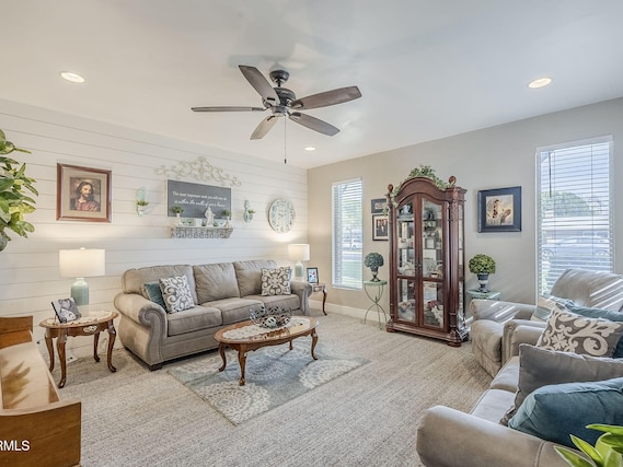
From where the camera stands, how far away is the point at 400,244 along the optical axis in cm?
447

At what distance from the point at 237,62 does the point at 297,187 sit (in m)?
3.56

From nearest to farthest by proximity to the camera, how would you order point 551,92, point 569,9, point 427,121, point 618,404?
point 618,404 → point 569,9 → point 551,92 → point 427,121

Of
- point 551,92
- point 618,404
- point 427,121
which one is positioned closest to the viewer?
point 618,404

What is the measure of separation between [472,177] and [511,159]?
47 centimetres

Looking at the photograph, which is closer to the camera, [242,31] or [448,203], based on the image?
[242,31]

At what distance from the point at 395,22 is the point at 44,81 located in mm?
2951

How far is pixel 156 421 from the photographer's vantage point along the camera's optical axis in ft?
7.54

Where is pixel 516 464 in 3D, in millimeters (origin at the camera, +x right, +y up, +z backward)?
(655, -741, -1055)

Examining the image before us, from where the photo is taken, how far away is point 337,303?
5.69m

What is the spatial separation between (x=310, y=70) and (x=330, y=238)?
3500 millimetres

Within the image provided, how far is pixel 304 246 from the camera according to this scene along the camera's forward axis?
213 inches

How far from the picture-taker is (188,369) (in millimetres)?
3199

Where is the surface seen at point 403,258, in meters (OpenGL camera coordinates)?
(1.25, -0.34, -4.44)

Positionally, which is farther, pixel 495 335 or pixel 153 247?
pixel 153 247

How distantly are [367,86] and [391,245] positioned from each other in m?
2.26

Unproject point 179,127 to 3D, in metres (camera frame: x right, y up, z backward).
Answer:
(-1.63, 1.30, -3.89)

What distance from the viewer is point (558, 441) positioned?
3.60ft

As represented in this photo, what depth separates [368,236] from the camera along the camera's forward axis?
532 cm

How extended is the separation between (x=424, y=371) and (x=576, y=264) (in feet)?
6.68

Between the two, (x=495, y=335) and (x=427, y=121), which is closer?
(x=495, y=335)

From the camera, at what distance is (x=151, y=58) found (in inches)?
95.2

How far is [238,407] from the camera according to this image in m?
2.48
